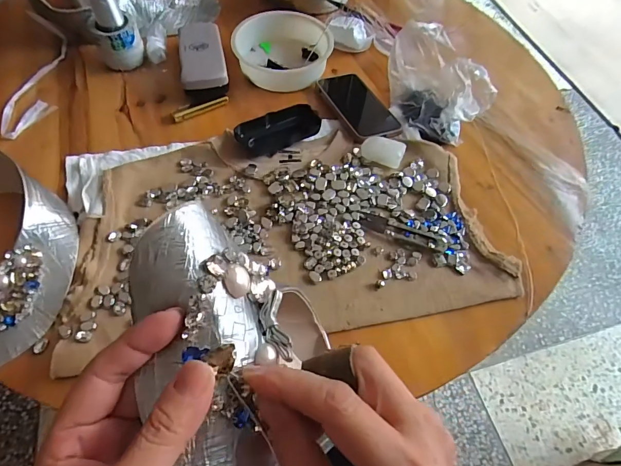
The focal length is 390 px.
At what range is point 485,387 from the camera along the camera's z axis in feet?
3.465

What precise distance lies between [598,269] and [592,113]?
0.760 meters

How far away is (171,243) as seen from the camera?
0.184 meters

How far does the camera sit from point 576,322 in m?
1.167

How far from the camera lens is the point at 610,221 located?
1352mm

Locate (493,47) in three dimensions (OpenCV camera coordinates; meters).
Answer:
(0.328, -0.334, 0.699)

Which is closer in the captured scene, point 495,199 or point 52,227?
point 52,227

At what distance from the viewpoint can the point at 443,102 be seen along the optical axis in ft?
1.603

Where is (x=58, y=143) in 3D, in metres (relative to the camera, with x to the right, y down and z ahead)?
(-0.325, -0.115, 0.500)

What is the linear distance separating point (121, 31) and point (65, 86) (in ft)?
0.379

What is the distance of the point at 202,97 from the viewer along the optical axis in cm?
54.3

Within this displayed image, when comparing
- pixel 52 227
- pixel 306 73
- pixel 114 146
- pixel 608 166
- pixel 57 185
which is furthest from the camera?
pixel 608 166

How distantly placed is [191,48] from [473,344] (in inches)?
20.91

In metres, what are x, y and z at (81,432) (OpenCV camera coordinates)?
(-0.099, 0.086, 0.168)

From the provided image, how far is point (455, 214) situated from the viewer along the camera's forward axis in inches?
18.03

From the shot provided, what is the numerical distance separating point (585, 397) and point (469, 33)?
0.980 metres

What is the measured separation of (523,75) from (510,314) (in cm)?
44.1

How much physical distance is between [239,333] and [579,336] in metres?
1.290

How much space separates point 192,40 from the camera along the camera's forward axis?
1.873 feet

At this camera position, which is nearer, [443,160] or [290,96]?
[443,160]

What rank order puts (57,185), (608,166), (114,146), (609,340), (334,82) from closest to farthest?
(57,185) → (114,146) → (334,82) → (609,340) → (608,166)

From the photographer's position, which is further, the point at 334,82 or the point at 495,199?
the point at 334,82

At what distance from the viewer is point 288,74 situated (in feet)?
1.854
